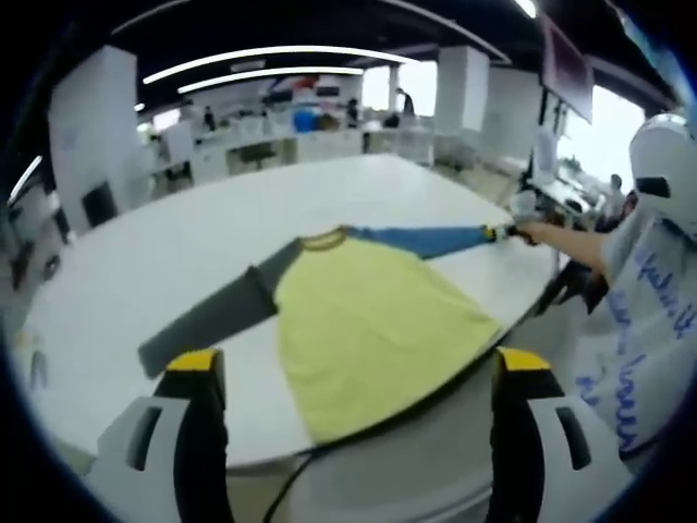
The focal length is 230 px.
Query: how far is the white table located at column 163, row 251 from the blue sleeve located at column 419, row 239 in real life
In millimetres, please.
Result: 755 millimetres
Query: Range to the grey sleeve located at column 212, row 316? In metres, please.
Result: 0.369 metres
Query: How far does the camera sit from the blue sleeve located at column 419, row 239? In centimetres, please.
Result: 59.7 centimetres
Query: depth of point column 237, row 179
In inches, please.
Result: 38.8 inches
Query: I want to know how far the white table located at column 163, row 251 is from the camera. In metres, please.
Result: 0.524 metres
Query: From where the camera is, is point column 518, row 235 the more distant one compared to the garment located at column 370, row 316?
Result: yep
